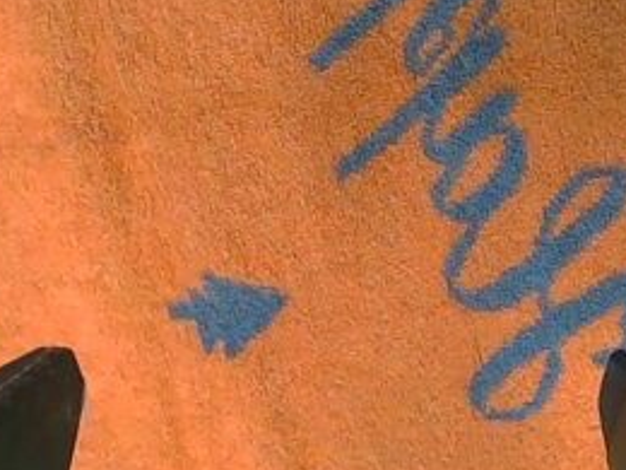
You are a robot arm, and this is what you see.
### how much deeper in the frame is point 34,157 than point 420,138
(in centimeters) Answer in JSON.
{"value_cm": 4.3}

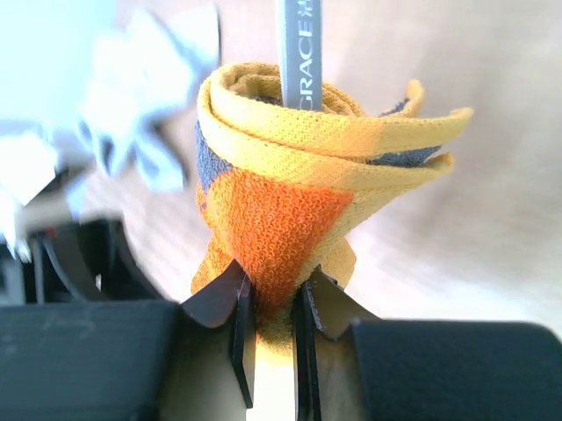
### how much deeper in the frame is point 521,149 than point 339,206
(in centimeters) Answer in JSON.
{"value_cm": 12.3}

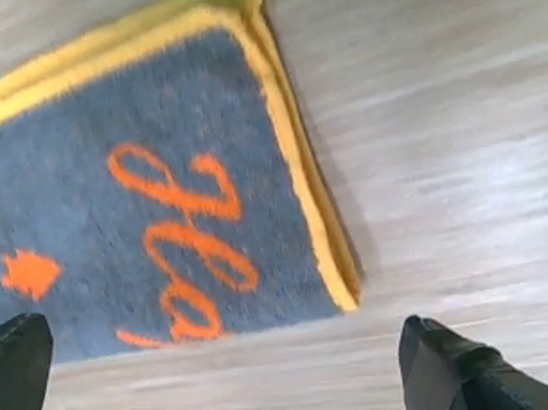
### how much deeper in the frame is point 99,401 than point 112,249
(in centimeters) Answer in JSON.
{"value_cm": 4.8}

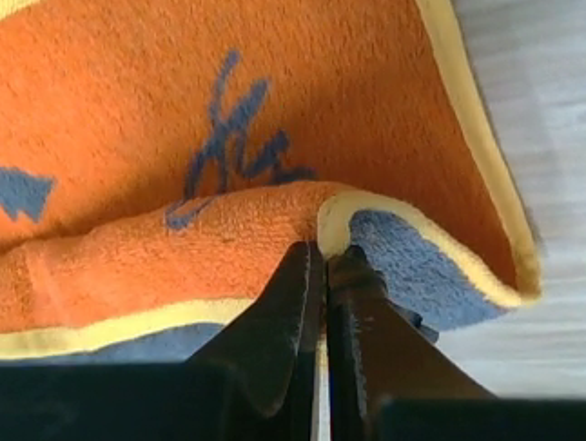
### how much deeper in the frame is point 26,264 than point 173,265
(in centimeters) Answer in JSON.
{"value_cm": 5.1}

